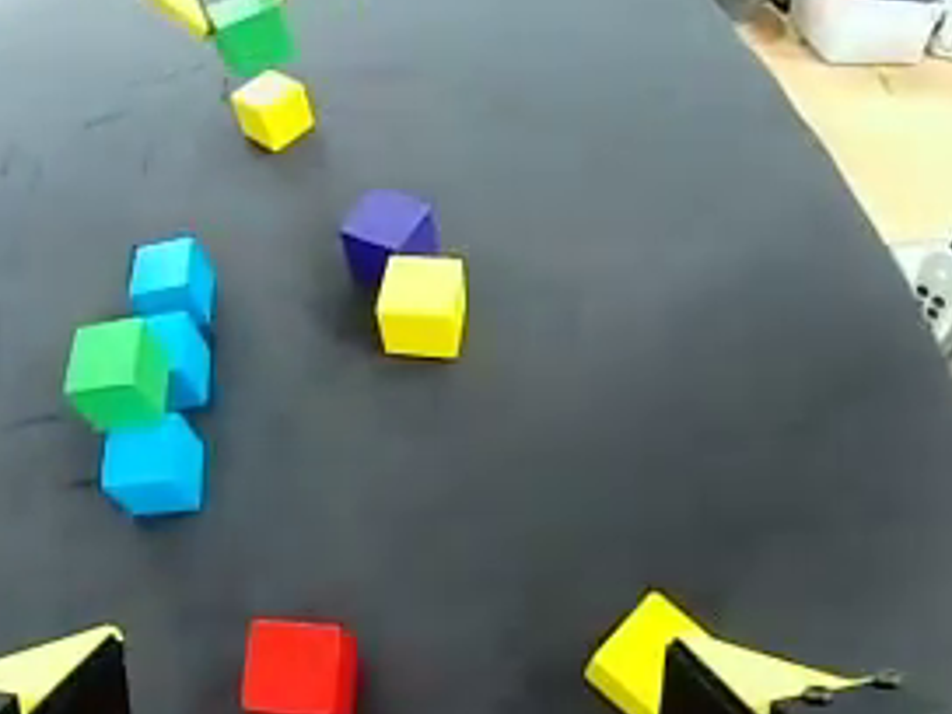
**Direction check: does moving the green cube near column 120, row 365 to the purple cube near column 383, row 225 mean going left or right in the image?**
right

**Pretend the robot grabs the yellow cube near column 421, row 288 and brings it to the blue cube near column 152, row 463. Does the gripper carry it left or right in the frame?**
left

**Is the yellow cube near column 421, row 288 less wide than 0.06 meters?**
yes

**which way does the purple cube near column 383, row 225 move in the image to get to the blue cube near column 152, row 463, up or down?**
down

